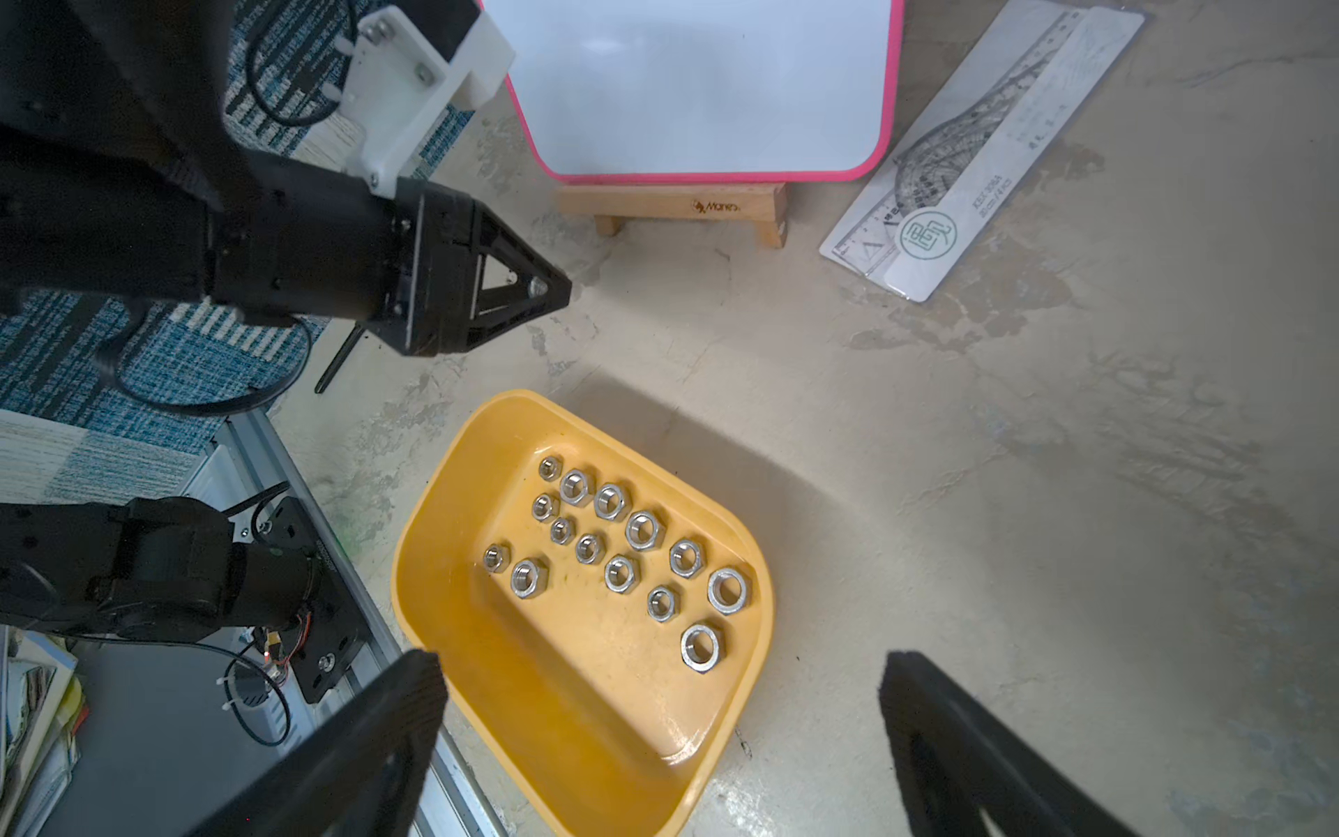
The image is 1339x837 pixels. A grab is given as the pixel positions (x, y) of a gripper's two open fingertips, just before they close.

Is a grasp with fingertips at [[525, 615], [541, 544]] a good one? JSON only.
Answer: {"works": true}

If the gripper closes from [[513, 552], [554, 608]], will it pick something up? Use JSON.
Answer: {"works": true}

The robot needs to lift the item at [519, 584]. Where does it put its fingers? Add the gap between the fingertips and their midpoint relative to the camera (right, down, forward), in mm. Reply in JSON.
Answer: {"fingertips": [[527, 618], [539, 541]], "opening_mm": 51, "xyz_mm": [-94, 113, 348]}

